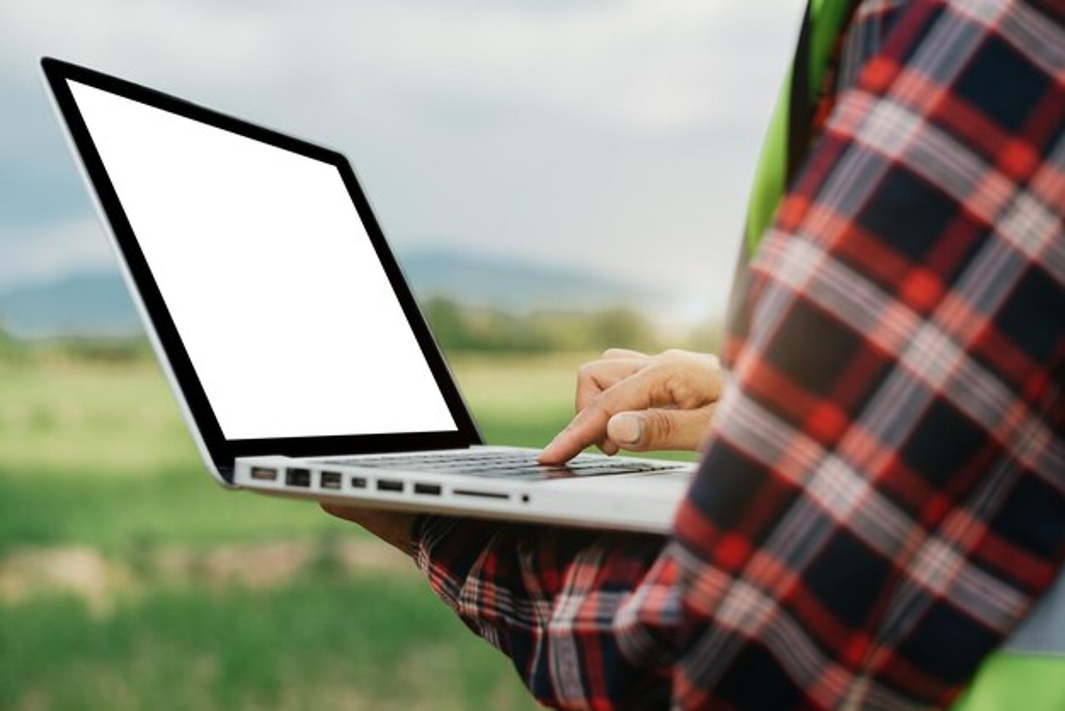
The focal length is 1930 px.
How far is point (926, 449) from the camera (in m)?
0.677
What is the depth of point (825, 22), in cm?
72.2
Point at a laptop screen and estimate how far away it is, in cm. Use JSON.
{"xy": [266, 278], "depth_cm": 104.0}
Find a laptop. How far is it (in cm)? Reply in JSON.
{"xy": [307, 324], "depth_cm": 105.4}
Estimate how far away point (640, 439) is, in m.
0.933
